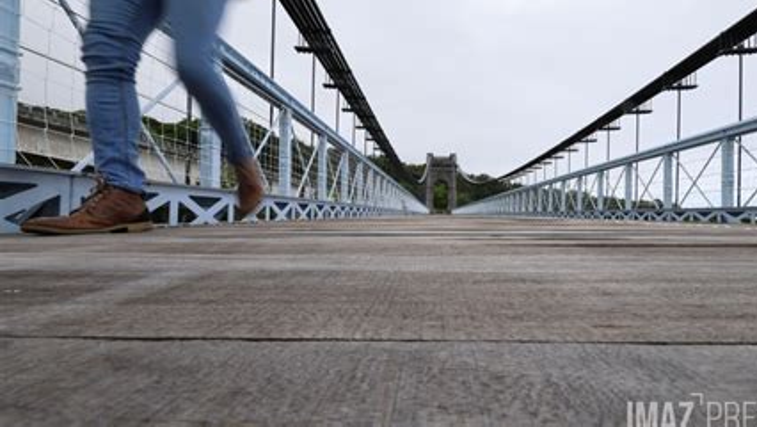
Query: How much jaw opening does the brown leather shoe located at x=98, y=214 require?
Result: 0.11 metres
Query: What size is the shoe sole located at x=89, y=232 along its longest edge?
Result: 0.30 metres
Query: What is the depth value of the shoe sole located at x=89, y=232?
Result: 1.61 metres
Query: how long the brown leather shoe located at x=98, y=214 is?
Result: 0.27 metres
